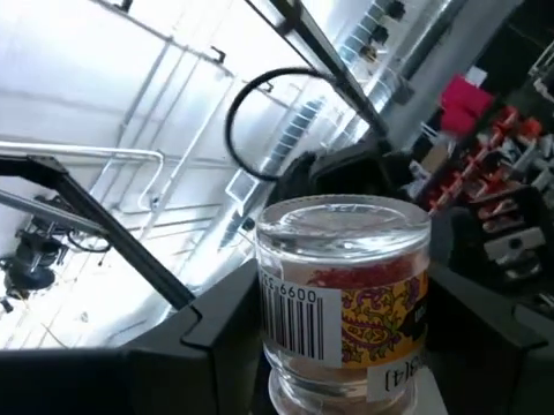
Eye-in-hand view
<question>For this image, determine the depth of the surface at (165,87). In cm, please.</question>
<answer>287.5</answer>
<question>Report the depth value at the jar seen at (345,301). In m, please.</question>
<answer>0.076</answer>
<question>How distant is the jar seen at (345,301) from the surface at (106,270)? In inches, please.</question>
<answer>150.9</answer>
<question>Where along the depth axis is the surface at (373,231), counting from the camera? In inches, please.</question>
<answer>3.1</answer>
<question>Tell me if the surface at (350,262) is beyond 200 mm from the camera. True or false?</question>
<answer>false</answer>
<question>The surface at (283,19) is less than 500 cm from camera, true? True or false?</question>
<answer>true</answer>
